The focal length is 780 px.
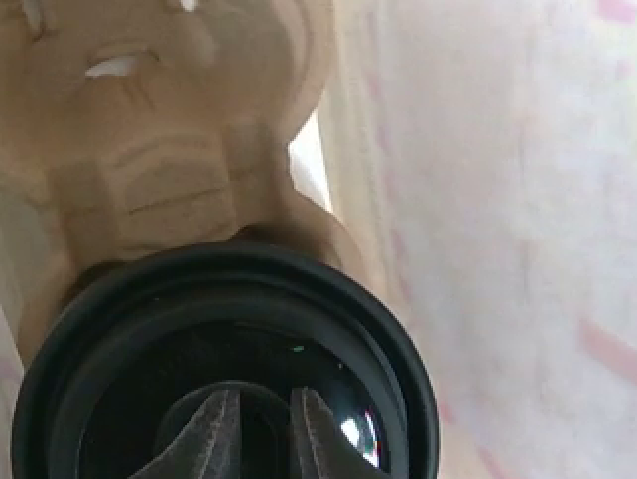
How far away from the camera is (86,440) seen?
20.2 centimetres

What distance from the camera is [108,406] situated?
204 mm

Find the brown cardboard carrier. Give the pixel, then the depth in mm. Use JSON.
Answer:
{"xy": [112, 20], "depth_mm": 235}

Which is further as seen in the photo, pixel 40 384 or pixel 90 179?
pixel 90 179

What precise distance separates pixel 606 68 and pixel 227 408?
9.7cm

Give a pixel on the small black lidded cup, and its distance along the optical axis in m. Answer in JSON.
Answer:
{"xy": [129, 348], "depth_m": 0.204}

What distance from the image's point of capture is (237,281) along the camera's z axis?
206 mm

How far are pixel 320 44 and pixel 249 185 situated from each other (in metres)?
0.046

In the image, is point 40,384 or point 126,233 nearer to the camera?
point 40,384

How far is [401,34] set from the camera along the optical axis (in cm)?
20.9

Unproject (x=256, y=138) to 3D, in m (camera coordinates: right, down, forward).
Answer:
(-0.019, -0.030, 0.237)

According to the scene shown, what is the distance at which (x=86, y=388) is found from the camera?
20.1 cm

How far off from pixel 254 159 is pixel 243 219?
18 mm

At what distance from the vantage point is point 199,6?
0.780ft

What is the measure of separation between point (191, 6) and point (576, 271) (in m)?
0.136

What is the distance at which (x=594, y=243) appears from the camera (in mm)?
172

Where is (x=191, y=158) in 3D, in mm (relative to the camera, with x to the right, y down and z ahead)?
(-37, -23, 229)

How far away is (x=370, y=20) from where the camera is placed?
219 mm
